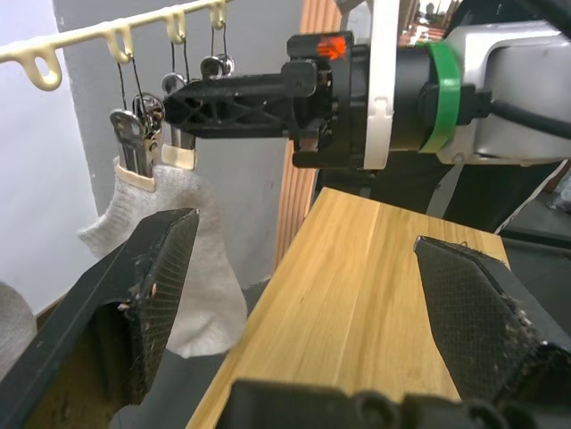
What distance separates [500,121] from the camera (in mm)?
142

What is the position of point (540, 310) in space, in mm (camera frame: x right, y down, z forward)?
(49, 18, 66)

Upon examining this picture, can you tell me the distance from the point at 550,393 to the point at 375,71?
0.354 feet

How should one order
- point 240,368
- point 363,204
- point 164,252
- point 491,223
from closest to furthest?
point 164,252 < point 240,368 < point 363,204 < point 491,223

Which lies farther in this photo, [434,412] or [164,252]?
[164,252]

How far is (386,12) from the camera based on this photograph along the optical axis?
0.130 meters

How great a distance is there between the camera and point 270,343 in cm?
35.0

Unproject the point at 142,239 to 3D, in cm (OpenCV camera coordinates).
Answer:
(-3.1, 0.5, 7.6)

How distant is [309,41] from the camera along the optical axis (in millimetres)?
132

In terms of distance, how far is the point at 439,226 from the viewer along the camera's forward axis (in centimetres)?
52.1

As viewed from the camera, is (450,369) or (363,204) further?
(363,204)

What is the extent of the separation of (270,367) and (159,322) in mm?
284

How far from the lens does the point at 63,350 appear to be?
0.179ft

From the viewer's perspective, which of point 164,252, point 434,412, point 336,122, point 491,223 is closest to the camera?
point 434,412

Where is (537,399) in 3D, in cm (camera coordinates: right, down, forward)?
(4.6, 3.4, 6.3)

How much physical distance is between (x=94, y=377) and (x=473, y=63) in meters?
0.159

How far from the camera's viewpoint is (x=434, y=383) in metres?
0.318

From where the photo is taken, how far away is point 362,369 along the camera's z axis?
0.328m

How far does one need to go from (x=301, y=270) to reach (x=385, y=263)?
0.362 feet

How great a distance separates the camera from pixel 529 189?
2.573 ft

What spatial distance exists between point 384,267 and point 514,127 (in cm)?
32.2

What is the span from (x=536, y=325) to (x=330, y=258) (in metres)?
0.395
